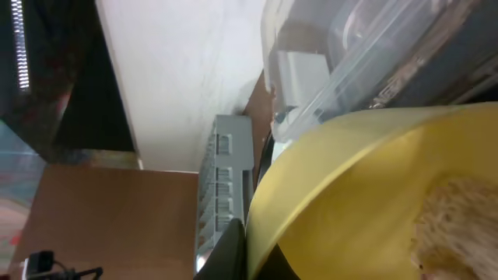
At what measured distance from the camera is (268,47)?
29.3cm

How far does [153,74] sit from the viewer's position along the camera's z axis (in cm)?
66.6

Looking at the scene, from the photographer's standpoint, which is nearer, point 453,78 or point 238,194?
point 453,78

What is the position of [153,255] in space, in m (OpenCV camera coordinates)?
(-0.402, 0.498, 1.075)

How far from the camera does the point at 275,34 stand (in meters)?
0.297

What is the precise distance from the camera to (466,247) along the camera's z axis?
11.1 cm

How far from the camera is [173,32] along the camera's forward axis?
1.823ft

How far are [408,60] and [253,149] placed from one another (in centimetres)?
50.2

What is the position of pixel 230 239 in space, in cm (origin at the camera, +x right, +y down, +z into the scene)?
(-0.5, 3.0, 7.5)

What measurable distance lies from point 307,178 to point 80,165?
4.390 feet

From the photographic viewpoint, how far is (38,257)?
546 mm

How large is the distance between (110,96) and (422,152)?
81.3 cm

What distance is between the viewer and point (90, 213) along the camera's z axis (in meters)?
1.076

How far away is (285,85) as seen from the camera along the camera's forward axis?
0.260 m

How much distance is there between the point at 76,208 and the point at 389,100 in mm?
1251

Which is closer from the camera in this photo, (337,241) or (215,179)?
(337,241)

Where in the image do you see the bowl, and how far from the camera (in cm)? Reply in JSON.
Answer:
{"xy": [365, 179], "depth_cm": 12.2}

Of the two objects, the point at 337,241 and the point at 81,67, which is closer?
the point at 337,241
